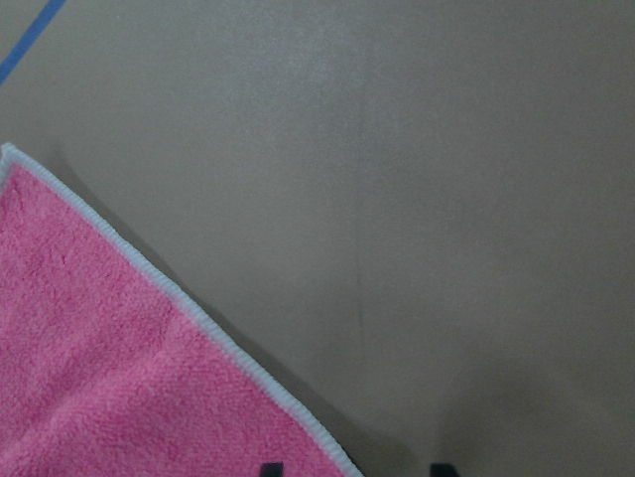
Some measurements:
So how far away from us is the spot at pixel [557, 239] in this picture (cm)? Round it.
The depth is 16 centimeters.

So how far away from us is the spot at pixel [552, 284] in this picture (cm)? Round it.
The depth is 16 centimeters.

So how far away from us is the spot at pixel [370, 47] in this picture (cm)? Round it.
The depth is 19 centimeters.

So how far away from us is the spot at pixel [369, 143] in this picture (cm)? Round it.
The depth is 18 centimeters.

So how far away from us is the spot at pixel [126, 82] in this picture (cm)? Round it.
The depth is 23 centimeters.

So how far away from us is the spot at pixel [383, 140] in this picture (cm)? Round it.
The depth is 18 centimeters.

